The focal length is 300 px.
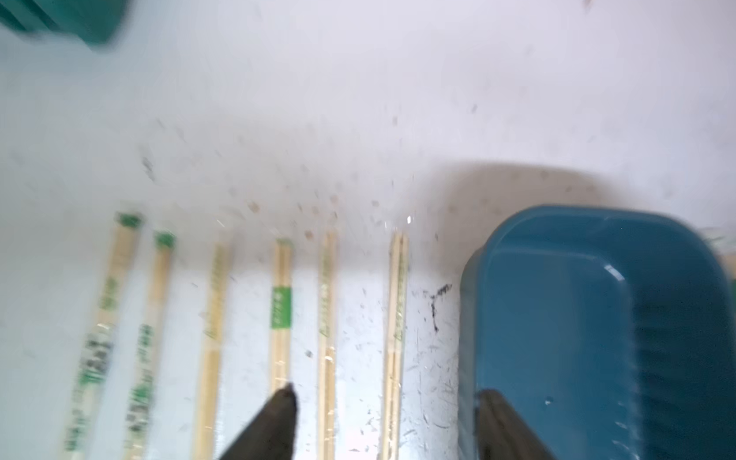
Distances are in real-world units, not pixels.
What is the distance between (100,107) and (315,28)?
6.95 inches

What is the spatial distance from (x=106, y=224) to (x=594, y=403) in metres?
0.379

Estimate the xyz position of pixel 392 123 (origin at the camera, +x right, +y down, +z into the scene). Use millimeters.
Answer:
(22, -83, 248)

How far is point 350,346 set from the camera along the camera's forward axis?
21.5cm

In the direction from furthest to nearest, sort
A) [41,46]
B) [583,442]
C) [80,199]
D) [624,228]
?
[41,46]
[80,199]
[583,442]
[624,228]

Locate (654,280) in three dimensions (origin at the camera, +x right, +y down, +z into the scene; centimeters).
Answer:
(20.6, 3.4, 19.8)

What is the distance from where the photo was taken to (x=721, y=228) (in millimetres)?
242

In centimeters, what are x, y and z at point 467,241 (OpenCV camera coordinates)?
(8.0, 0.8, 23.2)

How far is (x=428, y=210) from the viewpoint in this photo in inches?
9.27

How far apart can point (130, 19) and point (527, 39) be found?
0.341 m

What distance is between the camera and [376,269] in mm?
226

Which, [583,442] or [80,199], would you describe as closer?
[583,442]

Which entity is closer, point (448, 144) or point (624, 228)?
point (624, 228)

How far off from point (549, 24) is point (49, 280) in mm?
450

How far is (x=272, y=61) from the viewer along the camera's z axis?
0.834ft

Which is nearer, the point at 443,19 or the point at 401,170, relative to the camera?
the point at 401,170

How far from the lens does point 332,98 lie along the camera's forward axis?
0.250 metres

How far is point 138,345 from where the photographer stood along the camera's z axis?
0.212m

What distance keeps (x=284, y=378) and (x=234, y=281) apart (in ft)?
0.242

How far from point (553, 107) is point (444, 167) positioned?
11.9 cm

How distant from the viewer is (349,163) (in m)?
0.241

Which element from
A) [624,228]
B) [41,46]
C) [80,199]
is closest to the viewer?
[624,228]

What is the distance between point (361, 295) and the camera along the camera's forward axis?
22.2cm
